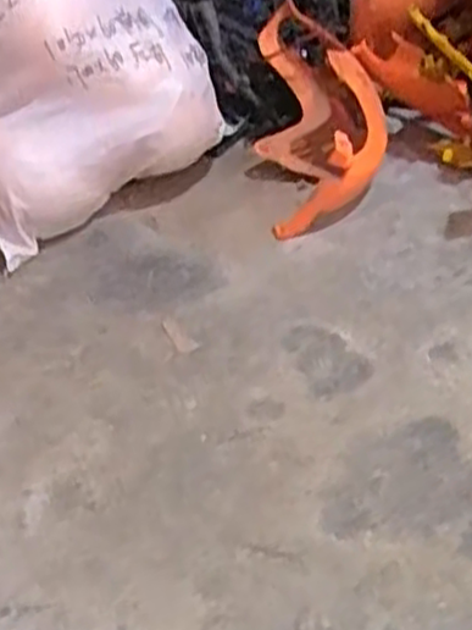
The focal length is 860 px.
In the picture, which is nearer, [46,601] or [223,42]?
[46,601]

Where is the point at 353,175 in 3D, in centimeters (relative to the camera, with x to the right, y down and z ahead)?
(20.3, -23.9, 149.1)

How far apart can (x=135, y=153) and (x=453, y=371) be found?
68.2cm

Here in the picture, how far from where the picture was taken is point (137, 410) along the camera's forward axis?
121.5cm

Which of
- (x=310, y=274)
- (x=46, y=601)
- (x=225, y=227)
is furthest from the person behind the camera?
(x=225, y=227)

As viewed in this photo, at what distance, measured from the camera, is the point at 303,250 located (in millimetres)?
1485

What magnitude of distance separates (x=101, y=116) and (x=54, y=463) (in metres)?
0.642

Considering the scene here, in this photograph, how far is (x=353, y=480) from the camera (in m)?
1.069

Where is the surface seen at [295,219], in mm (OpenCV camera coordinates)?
(107, -168, 1532)

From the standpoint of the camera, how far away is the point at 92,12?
61.08 inches

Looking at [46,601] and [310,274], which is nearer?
[46,601]

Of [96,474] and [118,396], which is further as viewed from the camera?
[118,396]

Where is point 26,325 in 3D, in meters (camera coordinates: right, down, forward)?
(-0.330, 0.019, 1.399)

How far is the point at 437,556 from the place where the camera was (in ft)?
3.167

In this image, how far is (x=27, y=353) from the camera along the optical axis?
4.305 ft

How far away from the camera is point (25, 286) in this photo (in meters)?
1.488

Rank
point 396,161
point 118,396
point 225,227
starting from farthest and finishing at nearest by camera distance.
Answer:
point 396,161
point 225,227
point 118,396

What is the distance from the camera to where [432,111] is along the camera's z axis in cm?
181.2

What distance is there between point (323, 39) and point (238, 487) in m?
1.090

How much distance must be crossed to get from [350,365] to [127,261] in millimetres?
469

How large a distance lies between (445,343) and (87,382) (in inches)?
20.96

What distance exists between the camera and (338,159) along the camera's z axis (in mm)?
1427

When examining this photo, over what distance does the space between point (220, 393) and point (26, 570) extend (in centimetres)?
35.4
